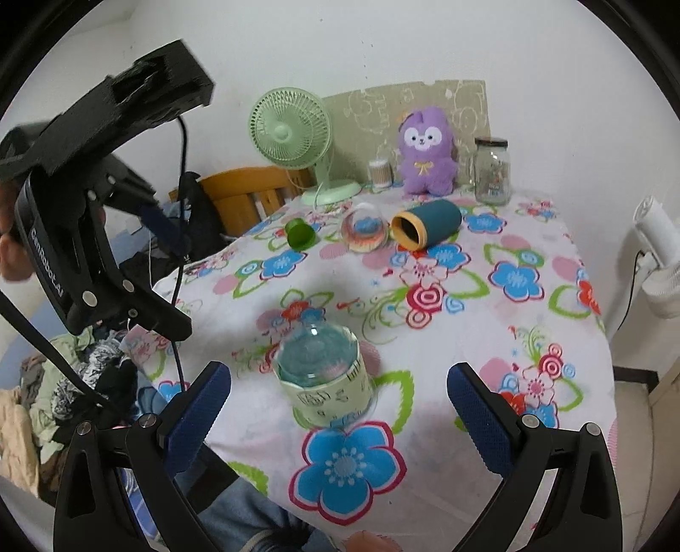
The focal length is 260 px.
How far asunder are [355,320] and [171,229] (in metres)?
0.214

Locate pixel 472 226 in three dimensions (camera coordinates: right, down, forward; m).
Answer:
(0.238, -0.112, 0.412)

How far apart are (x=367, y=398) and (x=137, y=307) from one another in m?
0.177

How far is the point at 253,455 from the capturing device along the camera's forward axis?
188 millimetres

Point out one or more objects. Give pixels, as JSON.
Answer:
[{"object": "glass cup", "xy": [325, 378]}]

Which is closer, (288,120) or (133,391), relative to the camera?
(288,120)

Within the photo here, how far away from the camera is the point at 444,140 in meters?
0.494

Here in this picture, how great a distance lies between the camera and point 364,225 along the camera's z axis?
0.497 meters

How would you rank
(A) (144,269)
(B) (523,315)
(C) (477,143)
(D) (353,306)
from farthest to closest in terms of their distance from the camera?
(A) (144,269)
(C) (477,143)
(D) (353,306)
(B) (523,315)

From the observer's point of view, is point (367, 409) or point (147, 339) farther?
point (147, 339)

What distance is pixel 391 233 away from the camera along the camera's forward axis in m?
0.436

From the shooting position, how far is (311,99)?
463mm

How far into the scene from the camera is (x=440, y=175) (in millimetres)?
522

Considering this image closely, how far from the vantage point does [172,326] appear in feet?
0.403

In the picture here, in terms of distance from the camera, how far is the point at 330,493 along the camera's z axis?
0.153 metres

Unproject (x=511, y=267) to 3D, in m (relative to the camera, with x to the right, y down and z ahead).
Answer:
(0.239, -0.030, 0.303)

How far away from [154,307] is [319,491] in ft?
0.562

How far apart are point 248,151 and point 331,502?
3.432ft
